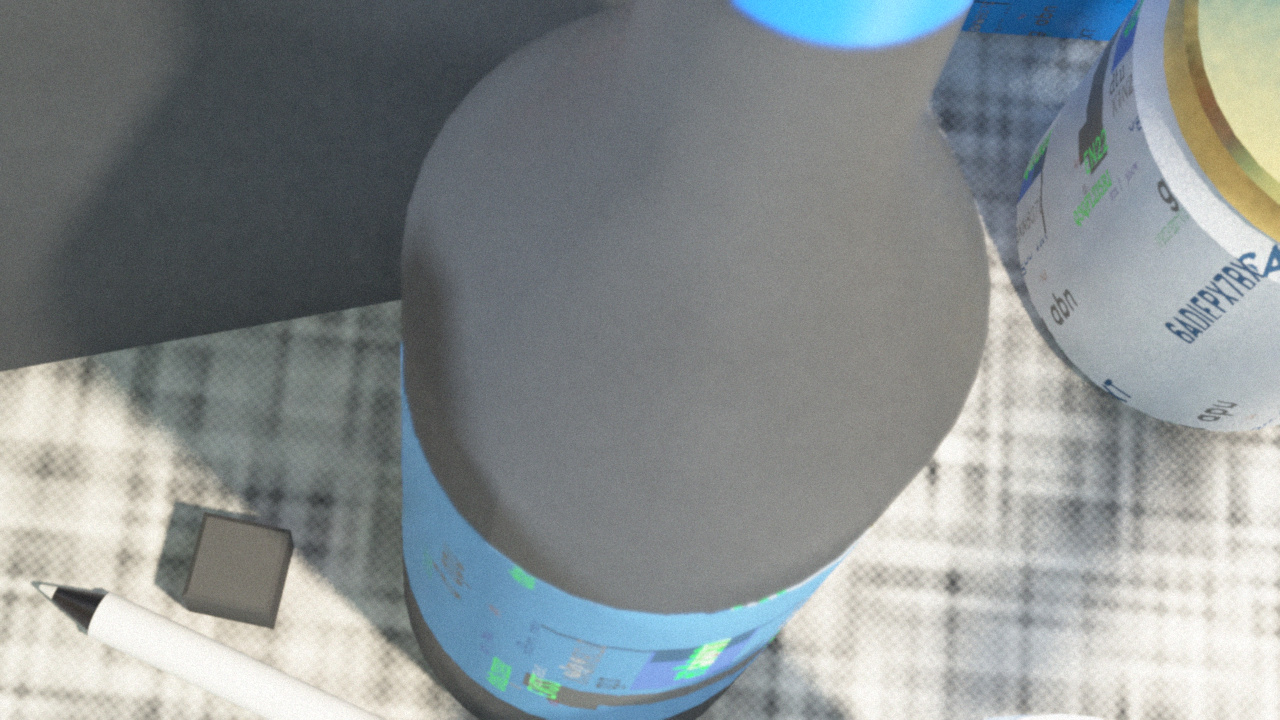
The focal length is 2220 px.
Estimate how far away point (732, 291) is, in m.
0.23
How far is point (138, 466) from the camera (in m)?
0.46
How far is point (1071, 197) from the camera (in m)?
0.45
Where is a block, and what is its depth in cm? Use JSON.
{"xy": [238, 570], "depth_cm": 43.5}
